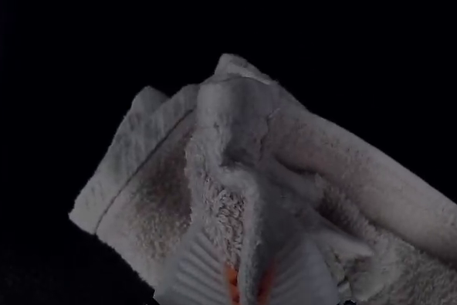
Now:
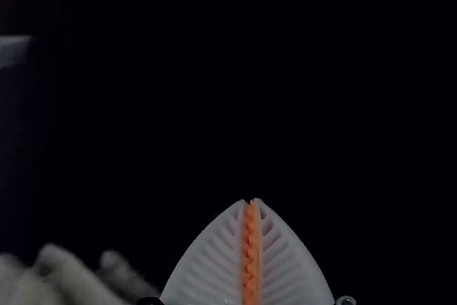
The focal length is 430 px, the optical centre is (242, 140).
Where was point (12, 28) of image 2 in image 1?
out of view
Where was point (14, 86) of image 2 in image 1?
out of view
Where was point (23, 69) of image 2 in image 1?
out of view
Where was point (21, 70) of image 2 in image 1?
out of view
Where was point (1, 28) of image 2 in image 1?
out of view
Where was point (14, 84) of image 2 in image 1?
out of view
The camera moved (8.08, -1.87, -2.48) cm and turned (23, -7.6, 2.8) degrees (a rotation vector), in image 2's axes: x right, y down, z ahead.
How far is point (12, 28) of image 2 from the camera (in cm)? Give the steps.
Same point in image 1: out of view, so can't triangulate
Depth by eye ~ 38.0 cm
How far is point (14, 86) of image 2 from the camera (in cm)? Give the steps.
Same point in image 1: out of view, so can't triangulate
Depth by eye ~ 32.9 cm
